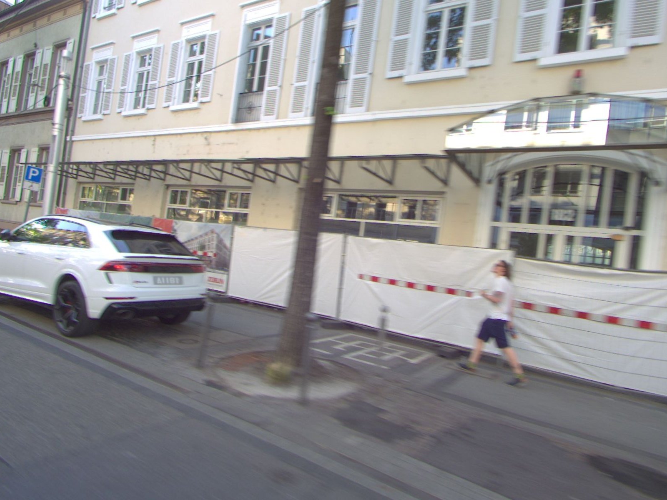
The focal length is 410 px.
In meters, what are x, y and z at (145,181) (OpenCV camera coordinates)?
(-6.48, -2.26, 14.42)

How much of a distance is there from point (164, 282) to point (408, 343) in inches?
188

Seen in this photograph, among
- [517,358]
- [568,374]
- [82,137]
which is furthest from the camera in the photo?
[82,137]

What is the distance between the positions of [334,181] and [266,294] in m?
3.13

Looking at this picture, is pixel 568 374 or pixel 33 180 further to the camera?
pixel 33 180

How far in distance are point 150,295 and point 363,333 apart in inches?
174

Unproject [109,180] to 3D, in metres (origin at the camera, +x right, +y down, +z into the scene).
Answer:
(-8.31, -2.49, 15.56)

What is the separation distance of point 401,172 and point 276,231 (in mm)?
3276

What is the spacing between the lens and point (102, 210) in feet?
52.7

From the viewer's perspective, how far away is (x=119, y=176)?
47.5 feet

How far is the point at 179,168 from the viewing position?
36.6ft

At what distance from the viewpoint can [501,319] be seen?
20.2 ft

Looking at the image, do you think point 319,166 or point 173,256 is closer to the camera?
point 319,166

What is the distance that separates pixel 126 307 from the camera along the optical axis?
5785 mm

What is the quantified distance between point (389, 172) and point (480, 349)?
4.53 metres

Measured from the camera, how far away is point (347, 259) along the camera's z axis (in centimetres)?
889

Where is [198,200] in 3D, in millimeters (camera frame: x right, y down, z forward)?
(-6785, -2393, 21041)

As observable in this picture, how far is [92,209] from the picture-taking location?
690 inches

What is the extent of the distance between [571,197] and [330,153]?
10534 mm

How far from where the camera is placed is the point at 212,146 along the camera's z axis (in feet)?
42.0

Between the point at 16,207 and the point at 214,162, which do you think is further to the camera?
the point at 16,207

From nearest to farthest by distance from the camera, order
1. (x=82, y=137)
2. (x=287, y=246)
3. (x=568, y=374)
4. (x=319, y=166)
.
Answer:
(x=319, y=166), (x=568, y=374), (x=287, y=246), (x=82, y=137)

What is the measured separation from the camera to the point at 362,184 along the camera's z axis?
9.80m
